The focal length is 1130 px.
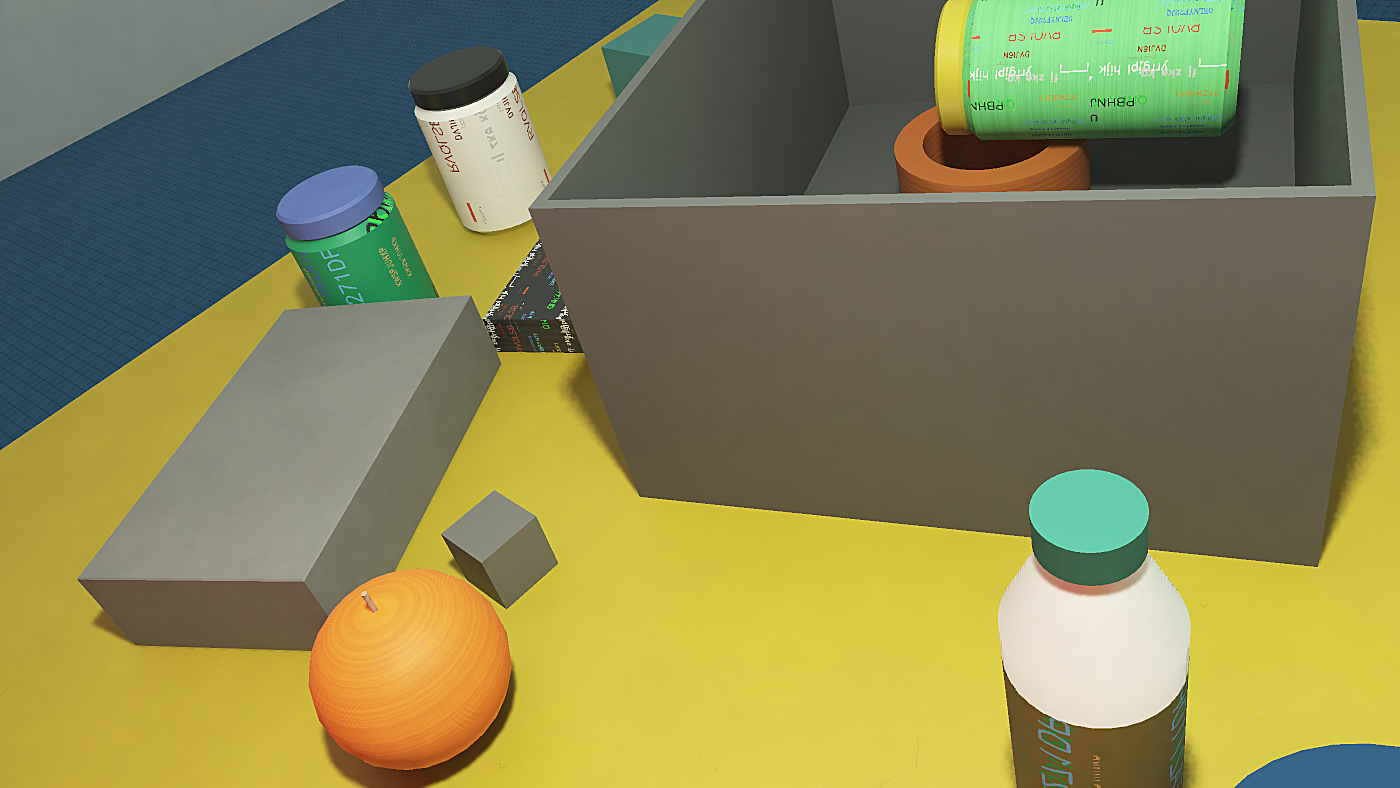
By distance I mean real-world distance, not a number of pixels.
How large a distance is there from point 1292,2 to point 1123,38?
19.3cm

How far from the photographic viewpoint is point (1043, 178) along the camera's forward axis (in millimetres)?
615

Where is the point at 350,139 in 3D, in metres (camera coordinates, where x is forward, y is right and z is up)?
(2.895, -0.892, 0.650)

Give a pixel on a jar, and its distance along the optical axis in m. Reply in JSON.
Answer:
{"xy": [1088, 68], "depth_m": 0.573}

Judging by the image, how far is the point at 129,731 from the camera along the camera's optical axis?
530mm

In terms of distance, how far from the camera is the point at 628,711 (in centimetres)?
47.1

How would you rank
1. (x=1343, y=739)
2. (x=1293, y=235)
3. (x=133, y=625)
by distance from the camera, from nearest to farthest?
(x=1293, y=235) → (x=1343, y=739) → (x=133, y=625)

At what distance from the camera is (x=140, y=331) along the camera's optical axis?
237.4 cm

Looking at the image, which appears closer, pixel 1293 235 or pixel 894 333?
pixel 1293 235

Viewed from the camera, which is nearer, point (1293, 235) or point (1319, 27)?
point (1293, 235)

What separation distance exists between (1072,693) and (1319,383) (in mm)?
161

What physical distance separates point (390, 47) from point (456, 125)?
2.844 meters

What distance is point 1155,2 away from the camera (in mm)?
562

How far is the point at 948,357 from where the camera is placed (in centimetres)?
43.9

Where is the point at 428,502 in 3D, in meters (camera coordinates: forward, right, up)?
(0.601, -0.144, -0.058)

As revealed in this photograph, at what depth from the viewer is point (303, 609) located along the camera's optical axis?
1.697ft

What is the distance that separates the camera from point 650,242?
1.485 ft

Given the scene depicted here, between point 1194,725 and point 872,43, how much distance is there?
20.85 inches
